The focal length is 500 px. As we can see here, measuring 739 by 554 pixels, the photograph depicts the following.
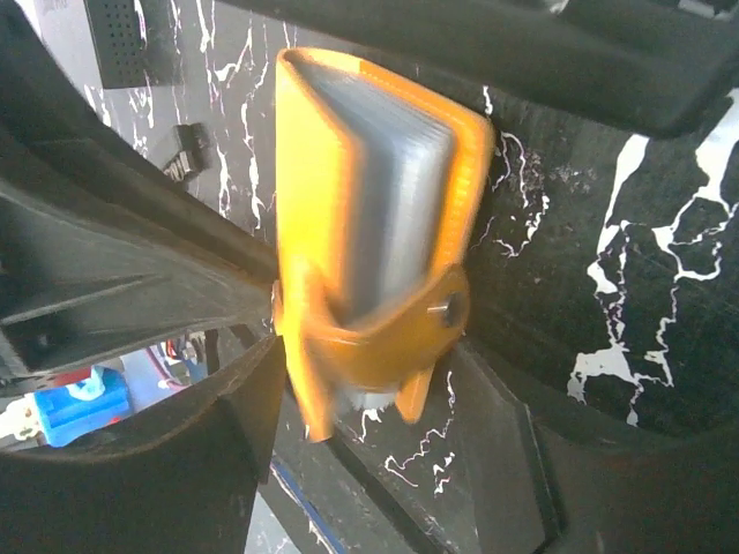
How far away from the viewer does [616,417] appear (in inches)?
4.66

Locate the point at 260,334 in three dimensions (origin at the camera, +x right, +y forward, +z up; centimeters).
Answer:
(-6.2, 28.4, -3.2)

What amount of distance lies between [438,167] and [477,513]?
0.081 metres

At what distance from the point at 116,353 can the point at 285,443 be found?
0.161 m

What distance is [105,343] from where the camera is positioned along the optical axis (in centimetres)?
16.8

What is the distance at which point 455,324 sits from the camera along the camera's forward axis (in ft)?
0.443

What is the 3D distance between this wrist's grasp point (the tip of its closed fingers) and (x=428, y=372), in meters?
0.022

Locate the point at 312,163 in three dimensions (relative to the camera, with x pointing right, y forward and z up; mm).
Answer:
(-13, 115, 26)

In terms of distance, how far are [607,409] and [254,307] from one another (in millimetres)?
111

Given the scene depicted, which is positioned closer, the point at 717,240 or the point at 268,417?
the point at 717,240

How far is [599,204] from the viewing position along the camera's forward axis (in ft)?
0.353

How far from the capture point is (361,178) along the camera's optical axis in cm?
10.9

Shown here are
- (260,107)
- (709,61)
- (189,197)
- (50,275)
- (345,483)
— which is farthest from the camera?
(345,483)

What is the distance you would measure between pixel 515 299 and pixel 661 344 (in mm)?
37

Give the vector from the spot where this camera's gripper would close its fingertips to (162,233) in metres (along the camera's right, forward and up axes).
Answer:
(-0.066, 0.010, 0.034)

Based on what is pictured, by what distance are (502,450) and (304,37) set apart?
14.8cm

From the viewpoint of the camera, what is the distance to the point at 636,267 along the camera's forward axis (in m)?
0.105

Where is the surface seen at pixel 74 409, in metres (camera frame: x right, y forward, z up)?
(-0.424, 0.716, -0.190)

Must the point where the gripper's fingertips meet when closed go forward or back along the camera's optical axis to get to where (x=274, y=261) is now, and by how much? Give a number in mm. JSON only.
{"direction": "forward", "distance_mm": 31}

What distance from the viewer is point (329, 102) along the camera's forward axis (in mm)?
118

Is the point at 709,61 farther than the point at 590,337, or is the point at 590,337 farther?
the point at 590,337

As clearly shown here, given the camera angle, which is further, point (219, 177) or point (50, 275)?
point (219, 177)

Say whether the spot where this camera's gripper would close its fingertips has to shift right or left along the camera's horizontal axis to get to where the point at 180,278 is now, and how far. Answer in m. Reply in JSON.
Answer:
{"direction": "left", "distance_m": 0.060}

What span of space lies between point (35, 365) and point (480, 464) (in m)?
0.142

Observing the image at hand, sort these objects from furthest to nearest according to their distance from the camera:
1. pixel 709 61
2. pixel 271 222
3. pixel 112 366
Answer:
pixel 112 366
pixel 271 222
pixel 709 61

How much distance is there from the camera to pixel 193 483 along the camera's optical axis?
0.239 feet

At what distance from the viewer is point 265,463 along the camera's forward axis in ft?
0.393
